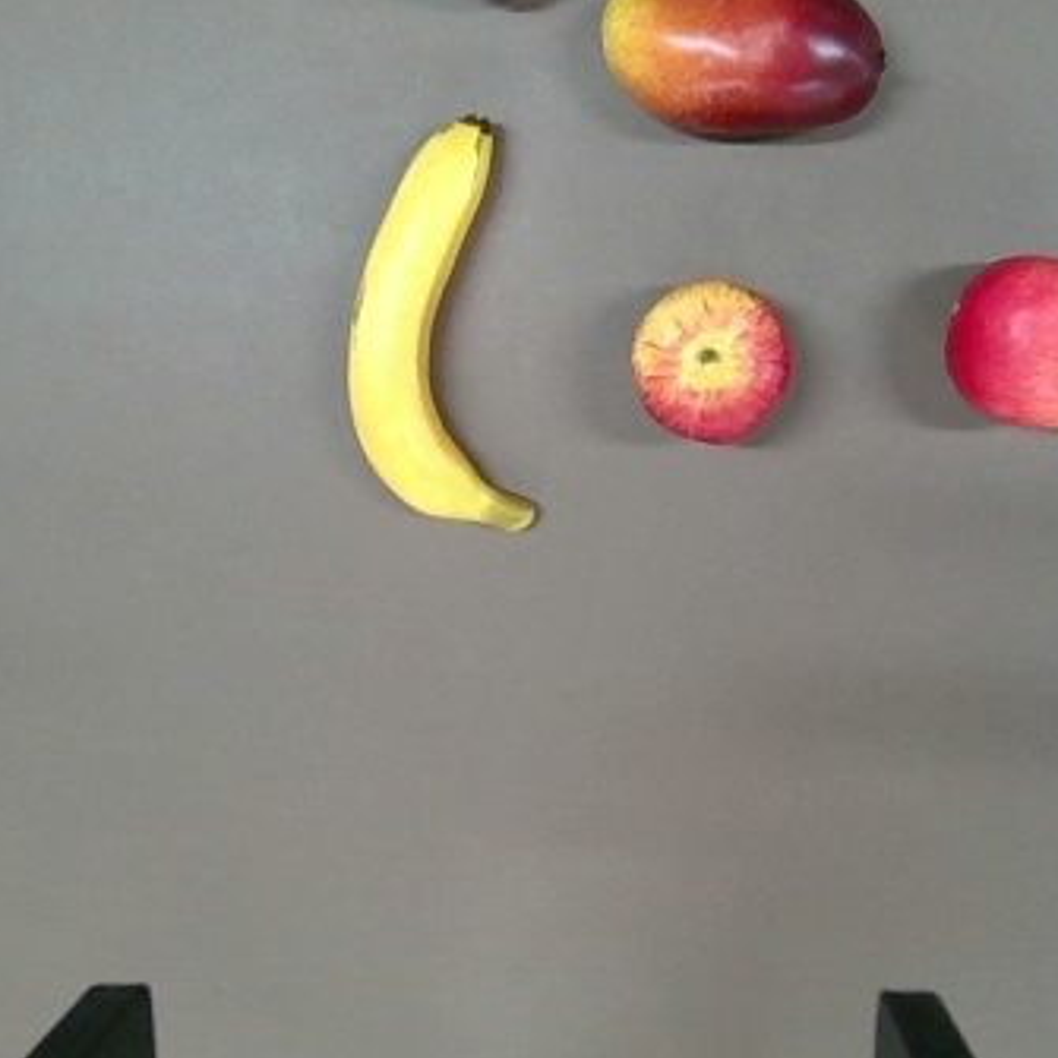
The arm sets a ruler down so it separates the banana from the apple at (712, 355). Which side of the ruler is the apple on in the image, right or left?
Right.
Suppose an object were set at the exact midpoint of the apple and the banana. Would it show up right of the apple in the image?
No.
